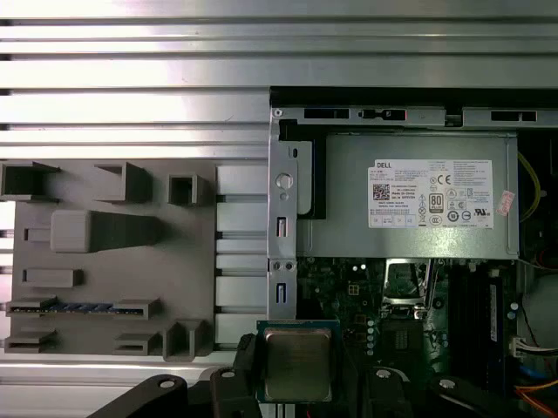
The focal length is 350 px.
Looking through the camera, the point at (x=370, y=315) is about 34.7 cm away.
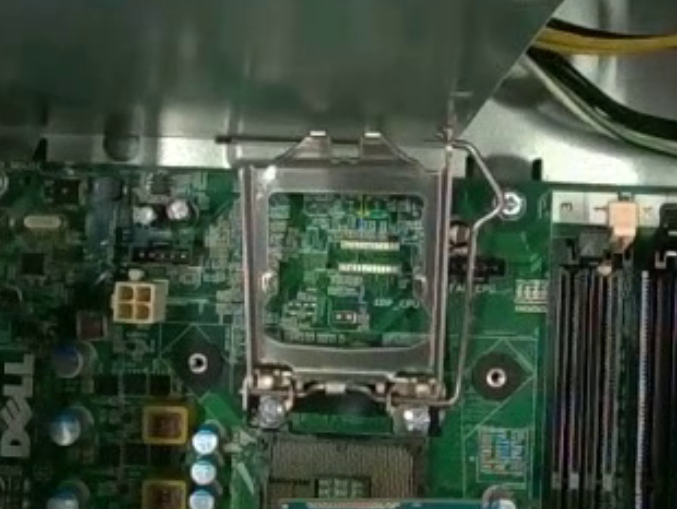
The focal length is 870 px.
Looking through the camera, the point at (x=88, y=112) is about 19.1 cm away.
